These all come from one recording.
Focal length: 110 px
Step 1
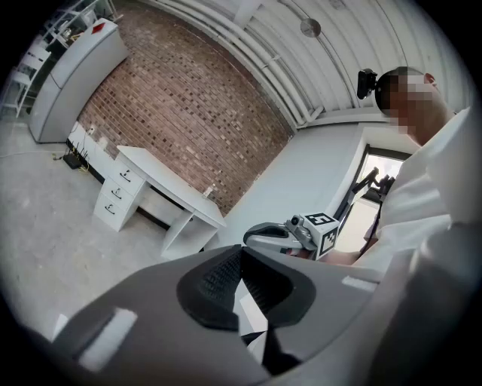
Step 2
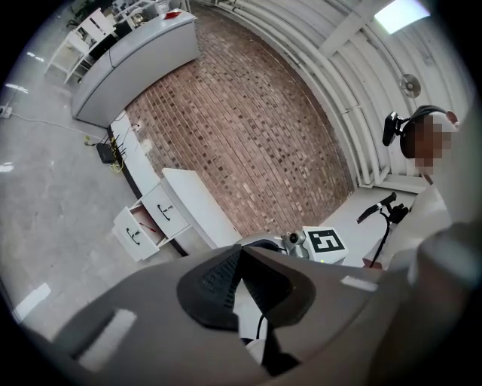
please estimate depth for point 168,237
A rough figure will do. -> approx. 0.6 meters
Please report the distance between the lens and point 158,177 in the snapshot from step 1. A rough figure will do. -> approx. 0.8 meters
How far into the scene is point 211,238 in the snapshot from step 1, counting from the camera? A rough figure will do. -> approx. 1.6 meters
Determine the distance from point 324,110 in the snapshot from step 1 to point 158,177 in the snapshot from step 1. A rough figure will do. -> approx. 2.4 meters
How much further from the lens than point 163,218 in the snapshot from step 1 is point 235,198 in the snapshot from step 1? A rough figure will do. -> approx. 0.4 meters
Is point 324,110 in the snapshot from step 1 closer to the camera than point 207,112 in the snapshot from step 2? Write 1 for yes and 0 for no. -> 0
